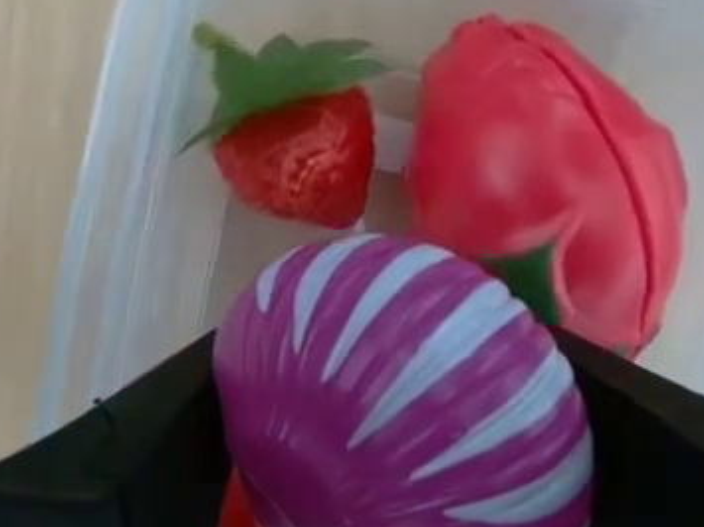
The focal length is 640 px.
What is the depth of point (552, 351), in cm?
7.4
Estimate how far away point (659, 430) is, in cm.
6.9
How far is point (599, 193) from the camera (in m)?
0.105
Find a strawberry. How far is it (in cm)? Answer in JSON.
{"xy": [294, 141], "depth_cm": 9.8}
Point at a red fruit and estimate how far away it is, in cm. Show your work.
Position in the image: (556, 179)
Edge pixels: (420, 85), (676, 269)
Size in the image = √((676 - 420)² + (269 - 85)²) = 315 px
Actual size ≈ 5.5 cm
Depth = focal length × actual size / size in the image = 640 × 5.5 / 315 = 11.2 cm
